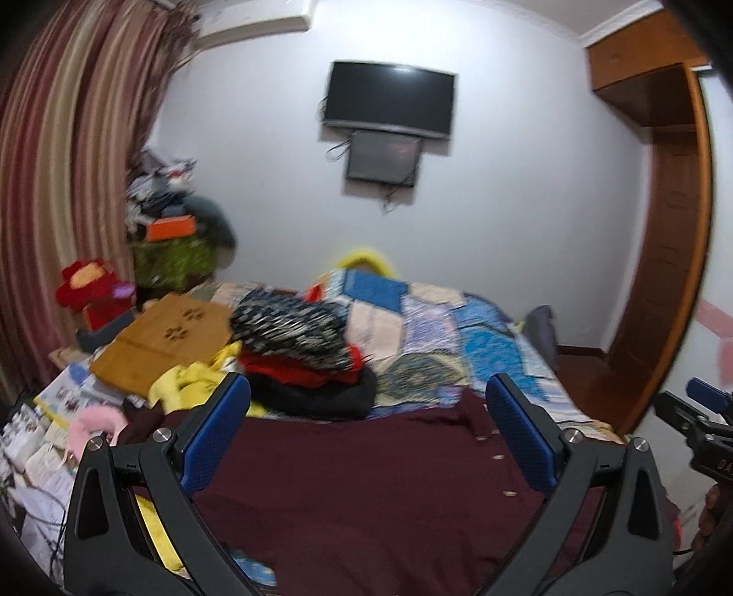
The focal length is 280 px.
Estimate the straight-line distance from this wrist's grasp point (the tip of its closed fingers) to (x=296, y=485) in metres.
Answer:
0.26

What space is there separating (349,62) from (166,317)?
1.53m

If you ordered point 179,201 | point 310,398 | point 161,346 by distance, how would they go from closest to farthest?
point 310,398
point 161,346
point 179,201

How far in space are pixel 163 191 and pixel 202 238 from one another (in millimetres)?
380

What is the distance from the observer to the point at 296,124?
135.5cm

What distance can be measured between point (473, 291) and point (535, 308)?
456mm

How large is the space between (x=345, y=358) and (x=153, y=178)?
5.368 ft

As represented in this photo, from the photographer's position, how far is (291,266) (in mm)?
1653

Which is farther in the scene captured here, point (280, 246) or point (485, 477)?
point (280, 246)

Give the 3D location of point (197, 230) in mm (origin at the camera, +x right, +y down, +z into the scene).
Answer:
(-949, -370, 1333)

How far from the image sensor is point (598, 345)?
1.73 meters

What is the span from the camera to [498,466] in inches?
12.99

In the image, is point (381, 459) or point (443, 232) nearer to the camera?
point (381, 459)

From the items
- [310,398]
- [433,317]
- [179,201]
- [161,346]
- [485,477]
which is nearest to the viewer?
[485,477]

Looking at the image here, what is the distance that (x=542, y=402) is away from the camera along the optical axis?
22.99 inches

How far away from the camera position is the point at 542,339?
4.845 feet

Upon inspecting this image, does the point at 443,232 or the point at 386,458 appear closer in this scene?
the point at 386,458

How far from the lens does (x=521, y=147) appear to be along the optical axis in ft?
4.32

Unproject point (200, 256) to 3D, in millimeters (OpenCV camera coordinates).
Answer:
(-977, -235, 1423)

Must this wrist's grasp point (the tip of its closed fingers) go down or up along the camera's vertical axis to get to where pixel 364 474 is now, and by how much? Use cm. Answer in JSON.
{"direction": "down", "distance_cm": 19.5}

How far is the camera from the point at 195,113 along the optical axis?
130.7 cm

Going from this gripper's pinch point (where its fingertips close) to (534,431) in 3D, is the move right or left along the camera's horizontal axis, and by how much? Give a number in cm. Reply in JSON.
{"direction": "right", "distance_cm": 5.3}

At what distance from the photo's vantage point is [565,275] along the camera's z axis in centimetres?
156.6

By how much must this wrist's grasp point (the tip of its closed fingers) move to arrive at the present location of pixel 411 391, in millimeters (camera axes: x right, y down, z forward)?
(89, 157, 416)

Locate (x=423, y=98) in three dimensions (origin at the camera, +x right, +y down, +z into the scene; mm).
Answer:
(294, -1058, 1216)

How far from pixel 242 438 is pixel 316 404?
0.15 metres

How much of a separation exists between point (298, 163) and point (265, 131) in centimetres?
30.3
